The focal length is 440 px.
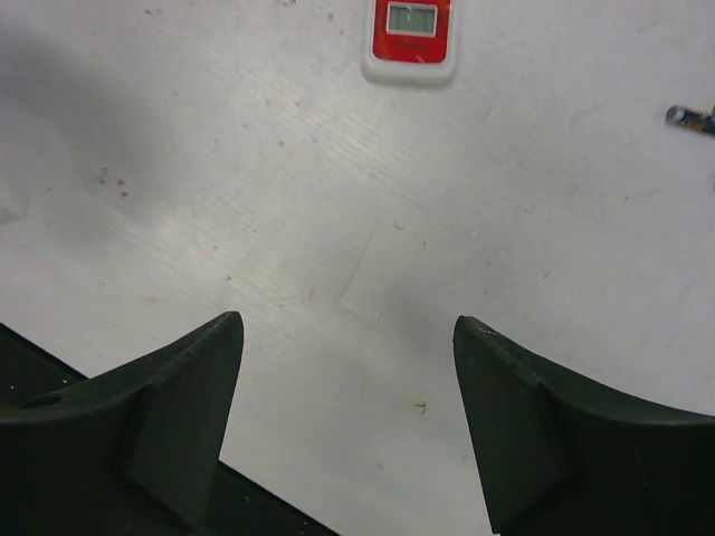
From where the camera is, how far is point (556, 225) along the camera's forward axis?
0.896 ft

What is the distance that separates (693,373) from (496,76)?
9.10 inches

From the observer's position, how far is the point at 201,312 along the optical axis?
10.95 inches

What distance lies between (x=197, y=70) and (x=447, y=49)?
0.481 feet

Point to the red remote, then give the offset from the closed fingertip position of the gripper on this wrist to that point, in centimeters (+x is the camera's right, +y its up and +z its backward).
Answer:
(411,34), offset (3.4, 14.8, -9.4)

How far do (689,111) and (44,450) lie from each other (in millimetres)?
337

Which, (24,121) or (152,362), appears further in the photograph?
(24,121)

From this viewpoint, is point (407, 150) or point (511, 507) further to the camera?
point (407, 150)

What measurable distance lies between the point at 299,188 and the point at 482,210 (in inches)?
4.45

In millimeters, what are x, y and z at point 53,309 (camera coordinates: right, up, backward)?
(-192, -28, -277)

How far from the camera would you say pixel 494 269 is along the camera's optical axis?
0.28 metres

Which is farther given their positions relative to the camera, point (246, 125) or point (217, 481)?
point (217, 481)

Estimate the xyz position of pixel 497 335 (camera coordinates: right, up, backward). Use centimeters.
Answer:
(3.9, -1.9, -11.9)

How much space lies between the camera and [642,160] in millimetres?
269

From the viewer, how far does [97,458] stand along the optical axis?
6.5 centimetres

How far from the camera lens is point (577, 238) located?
27.4 cm

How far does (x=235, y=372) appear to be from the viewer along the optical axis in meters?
0.14

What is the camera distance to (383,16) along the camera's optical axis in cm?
24.2
